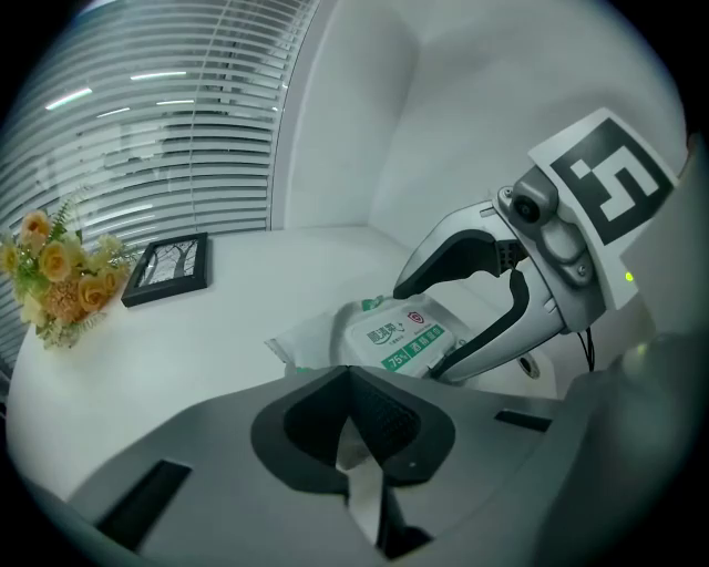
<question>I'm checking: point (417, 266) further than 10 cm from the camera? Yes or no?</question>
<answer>yes</answer>
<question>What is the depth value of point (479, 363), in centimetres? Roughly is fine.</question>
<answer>about 9 cm</answer>
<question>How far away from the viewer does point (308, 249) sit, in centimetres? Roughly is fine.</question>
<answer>about 32 cm</answer>
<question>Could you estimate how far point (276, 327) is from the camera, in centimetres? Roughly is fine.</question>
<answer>about 17 cm</answer>
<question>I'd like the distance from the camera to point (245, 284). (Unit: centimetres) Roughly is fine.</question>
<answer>about 20 cm</answer>
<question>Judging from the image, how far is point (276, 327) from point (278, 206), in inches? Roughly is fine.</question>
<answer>about 12 in</answer>
